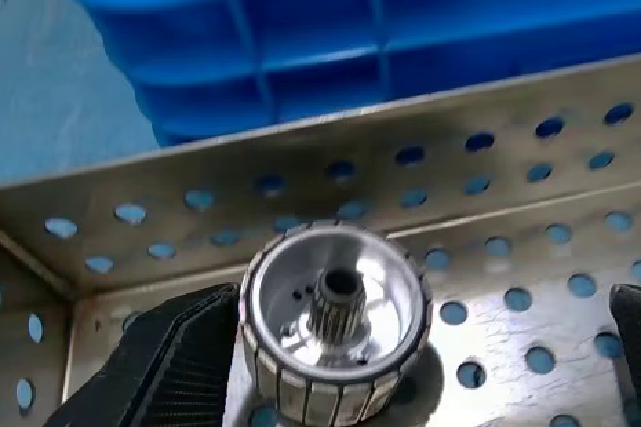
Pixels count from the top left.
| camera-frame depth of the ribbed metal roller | 8 cm |
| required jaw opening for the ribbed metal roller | 3 cm |
